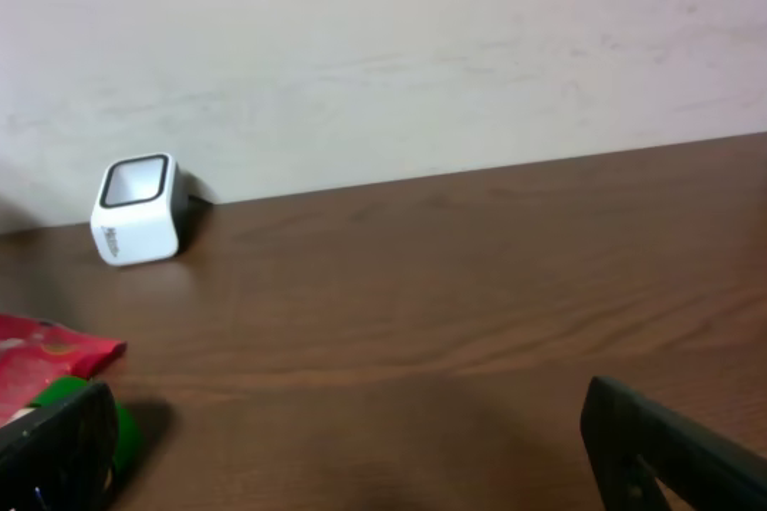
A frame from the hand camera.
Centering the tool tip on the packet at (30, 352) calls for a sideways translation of 9 in left.
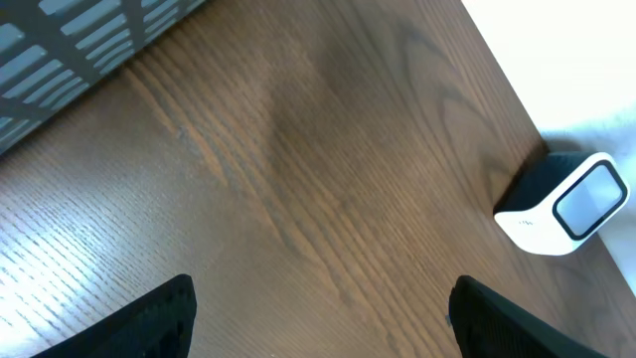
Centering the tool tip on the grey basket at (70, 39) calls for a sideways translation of 4 in left.
